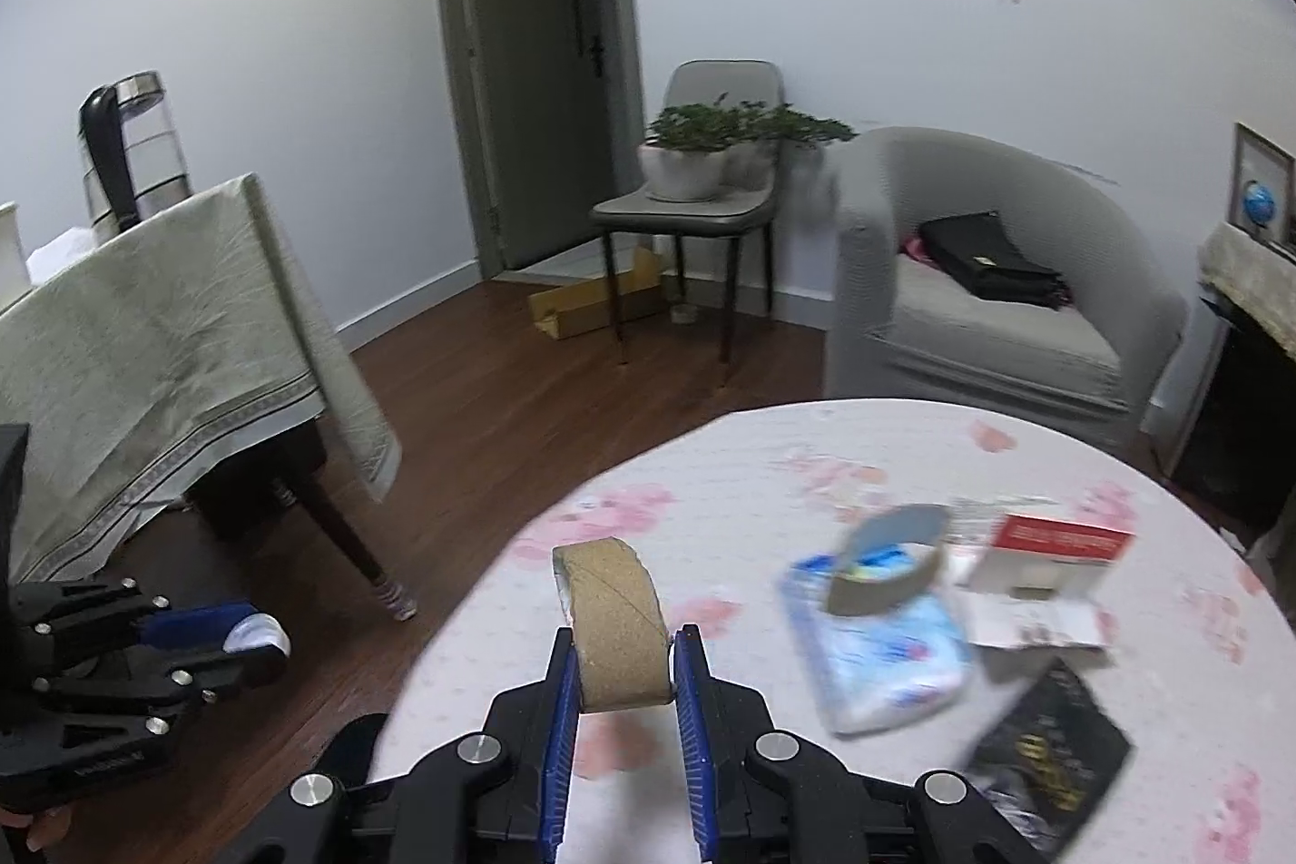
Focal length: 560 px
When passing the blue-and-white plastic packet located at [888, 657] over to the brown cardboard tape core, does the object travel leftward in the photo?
yes
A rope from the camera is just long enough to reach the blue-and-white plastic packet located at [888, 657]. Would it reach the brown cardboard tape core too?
yes
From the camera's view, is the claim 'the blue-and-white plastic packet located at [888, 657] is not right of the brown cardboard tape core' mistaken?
yes
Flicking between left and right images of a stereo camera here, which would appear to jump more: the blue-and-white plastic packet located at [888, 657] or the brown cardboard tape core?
the brown cardboard tape core
